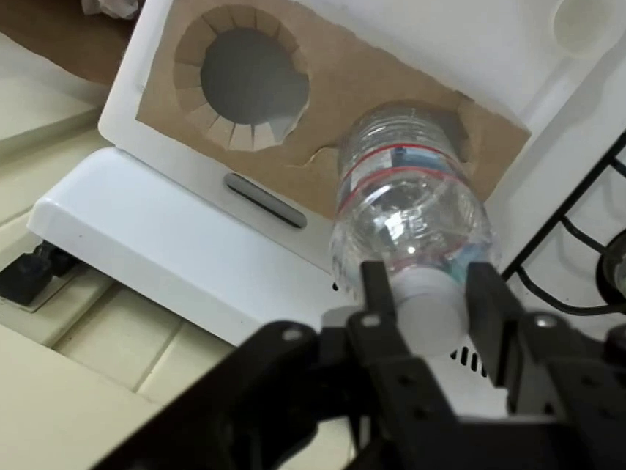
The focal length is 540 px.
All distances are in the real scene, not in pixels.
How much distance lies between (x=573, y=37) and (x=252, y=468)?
34.9 centimetres

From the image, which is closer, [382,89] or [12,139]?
[382,89]

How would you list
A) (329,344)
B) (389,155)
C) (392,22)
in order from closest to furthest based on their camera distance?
(329,344) → (389,155) → (392,22)

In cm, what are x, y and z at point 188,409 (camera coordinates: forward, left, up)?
(9.6, 2.2, -3.1)

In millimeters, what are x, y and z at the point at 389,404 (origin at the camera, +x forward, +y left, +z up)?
(90, -13, -28)

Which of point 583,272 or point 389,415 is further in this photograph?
point 583,272

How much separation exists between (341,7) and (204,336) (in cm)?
27.2

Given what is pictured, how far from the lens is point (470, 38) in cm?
36.3

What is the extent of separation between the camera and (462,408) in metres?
0.423

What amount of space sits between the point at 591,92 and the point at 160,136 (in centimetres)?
33.3

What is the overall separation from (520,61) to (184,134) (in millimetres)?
229

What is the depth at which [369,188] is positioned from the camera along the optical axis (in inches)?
8.32

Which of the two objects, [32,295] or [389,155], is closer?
[389,155]

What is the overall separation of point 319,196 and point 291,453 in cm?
24.0

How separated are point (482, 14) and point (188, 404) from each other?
341 millimetres

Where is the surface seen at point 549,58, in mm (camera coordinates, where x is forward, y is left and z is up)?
(360, -159, 119)

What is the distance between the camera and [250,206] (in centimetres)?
45.0

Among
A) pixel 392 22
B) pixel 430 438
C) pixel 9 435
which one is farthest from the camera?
pixel 392 22

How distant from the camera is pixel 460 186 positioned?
0.677 feet

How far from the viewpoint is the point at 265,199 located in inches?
17.57

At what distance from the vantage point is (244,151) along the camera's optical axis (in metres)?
0.335

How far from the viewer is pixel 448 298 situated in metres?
0.162

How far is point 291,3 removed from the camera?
299mm
